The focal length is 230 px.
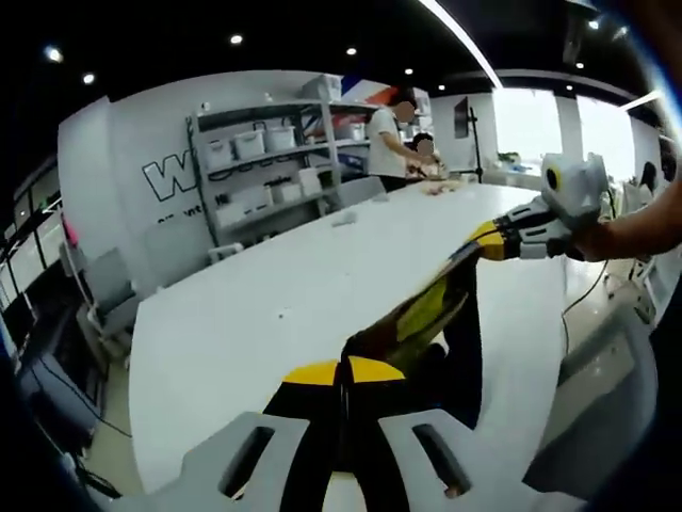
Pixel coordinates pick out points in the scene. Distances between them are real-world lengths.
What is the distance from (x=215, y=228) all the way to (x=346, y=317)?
2.18 metres

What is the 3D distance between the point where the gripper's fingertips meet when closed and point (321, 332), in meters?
0.36

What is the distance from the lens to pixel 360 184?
1674 mm

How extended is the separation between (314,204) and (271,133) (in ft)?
4.46

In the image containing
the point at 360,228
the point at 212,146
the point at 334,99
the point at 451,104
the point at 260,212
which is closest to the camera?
the point at 360,228

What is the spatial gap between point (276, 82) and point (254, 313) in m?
3.30

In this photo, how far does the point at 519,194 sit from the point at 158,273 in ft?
8.69

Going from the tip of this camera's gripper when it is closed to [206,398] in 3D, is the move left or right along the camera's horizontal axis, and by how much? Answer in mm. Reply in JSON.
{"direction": "left", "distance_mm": 267}

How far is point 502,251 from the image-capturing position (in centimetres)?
19.6

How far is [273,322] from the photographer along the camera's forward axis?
51.3 cm

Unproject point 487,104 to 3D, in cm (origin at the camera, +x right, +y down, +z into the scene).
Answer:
(349.7, -372.9, 379.2)

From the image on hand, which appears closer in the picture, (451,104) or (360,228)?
(360,228)

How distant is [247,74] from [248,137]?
128.5 centimetres

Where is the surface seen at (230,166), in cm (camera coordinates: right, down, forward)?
(-111.9, -86.1, 187.7)

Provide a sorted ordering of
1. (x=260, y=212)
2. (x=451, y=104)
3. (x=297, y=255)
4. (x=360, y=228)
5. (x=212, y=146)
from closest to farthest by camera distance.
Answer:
(x=297, y=255) < (x=360, y=228) < (x=212, y=146) < (x=260, y=212) < (x=451, y=104)

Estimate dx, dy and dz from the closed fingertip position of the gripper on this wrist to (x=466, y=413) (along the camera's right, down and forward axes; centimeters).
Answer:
(16.3, 15.9, 8.9)

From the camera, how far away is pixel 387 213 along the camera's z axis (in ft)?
3.89

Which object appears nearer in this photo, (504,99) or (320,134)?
(320,134)

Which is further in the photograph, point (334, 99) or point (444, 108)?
point (444, 108)

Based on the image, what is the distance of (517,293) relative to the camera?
0.43 meters

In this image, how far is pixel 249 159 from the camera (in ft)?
6.45

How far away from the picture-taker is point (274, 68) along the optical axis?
230.9 centimetres

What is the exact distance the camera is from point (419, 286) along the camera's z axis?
55.3 centimetres

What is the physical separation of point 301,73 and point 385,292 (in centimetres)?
362.6

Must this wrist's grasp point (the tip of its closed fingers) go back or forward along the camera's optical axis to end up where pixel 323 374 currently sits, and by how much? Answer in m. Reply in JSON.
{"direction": "back", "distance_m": 0.035}

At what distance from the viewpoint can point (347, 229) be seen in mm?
1039

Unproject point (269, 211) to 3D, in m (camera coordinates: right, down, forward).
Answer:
(-0.838, -0.479, 2.346)
